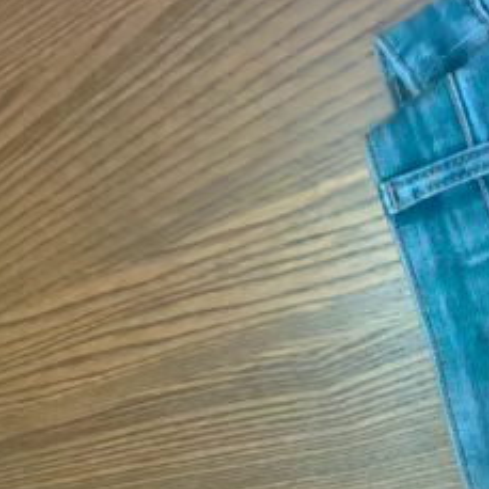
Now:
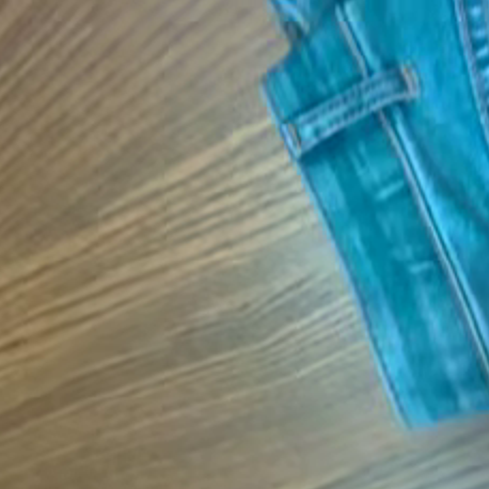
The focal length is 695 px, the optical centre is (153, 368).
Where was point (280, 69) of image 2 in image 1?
[385, 128]
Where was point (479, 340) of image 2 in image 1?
out of view
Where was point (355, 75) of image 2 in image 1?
[460, 143]
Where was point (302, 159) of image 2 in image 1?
[396, 217]
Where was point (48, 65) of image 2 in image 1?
[147, 94]
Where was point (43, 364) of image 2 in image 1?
[105, 382]
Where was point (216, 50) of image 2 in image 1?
[317, 99]
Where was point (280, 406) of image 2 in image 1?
[338, 454]
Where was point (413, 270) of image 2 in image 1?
out of view
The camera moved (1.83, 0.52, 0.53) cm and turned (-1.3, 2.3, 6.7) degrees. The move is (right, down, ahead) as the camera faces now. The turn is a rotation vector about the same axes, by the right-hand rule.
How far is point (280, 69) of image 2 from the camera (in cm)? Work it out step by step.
Same point in image 1: (385, 128)
Lens distortion: small
Without the rotation = (385, 128) rotated by (1.3, -2.3, -6.7) degrees = (326, 89)
Parallax in x = 326 - 280 = 46 px
Pixels from centre = 326 - 153 = 173 px
Depth = (focal length × move right - pixels from centre × move ahead) / parallax = (695 × 1.83 - 173 × 0.53) / 46 = (1271.85 - 91.69) / 46 = 1180.16 / 46 = 25.7 cm
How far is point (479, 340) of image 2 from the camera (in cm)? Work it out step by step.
Same point in image 1: out of view, so can't triangulate
Depth ≈ 24.7 cm
